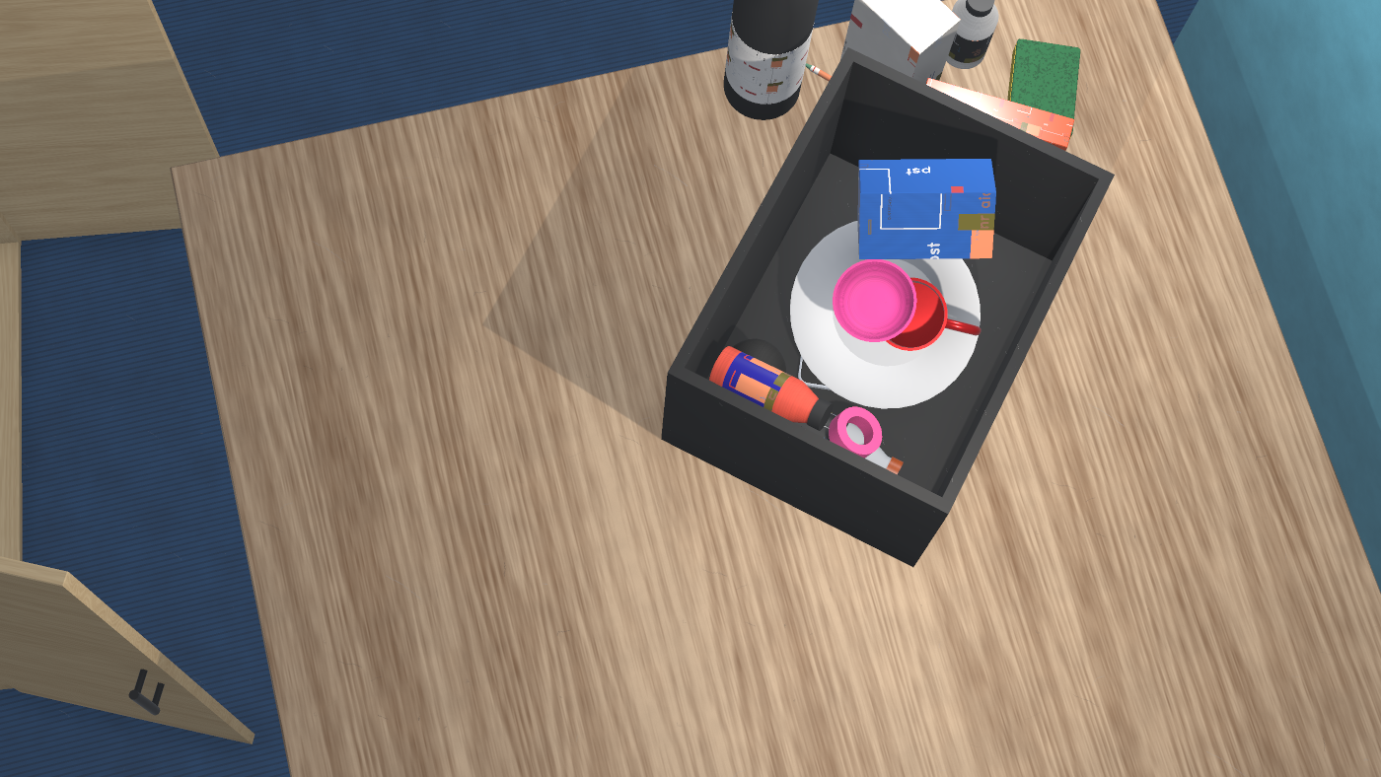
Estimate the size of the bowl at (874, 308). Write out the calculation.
Physical span ≈ 8.3 cm
Edge pixels: (874, 259), (874, 341)
Span in the image = 341 − 259 = 82 px
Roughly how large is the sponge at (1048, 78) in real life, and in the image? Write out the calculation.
Physical span ≈ 7.6 cm
Edge pixels: (1010, 73), (1076, 83)
Span in the image = √((1076 − 1010)² + (83 − 73)²) = 67 px
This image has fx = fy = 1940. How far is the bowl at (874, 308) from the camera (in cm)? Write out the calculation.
Distance from the camera = focal length × physical span ÷ span in the image = 1940 × 8.3 ÷ 82 = 196.4 cm
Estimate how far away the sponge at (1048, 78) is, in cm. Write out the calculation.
Distance from the camera = focal length × physical span ÷ span in the image = 1940 × 7.6 ÷ 67 = 220.1 cm
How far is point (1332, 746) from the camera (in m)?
2.00
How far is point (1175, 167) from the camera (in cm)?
220.8
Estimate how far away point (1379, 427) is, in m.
2.26
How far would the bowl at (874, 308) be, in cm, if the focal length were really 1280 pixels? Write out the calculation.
Distance from the camera = focal length × physical span ÷ span in the image = 1280 × 8.3 ÷ 82 = 129.6 cm
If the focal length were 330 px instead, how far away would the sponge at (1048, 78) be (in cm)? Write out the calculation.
Distance from the camera = focal length × physical span ÷ span in the image = 330 × 7.6 ÷ 67 = 37.4 cm
